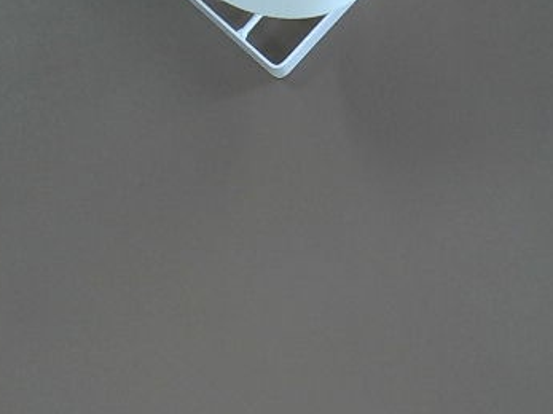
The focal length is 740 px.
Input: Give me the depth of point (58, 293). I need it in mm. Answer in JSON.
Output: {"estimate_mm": 362}
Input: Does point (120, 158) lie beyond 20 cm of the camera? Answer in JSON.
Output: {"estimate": true}
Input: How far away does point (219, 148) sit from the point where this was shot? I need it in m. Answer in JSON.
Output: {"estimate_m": 0.365}
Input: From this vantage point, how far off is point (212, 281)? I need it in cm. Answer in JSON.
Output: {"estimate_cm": 35.5}
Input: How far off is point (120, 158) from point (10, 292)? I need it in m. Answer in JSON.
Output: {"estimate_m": 0.084}
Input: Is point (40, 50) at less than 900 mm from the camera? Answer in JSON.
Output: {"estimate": true}
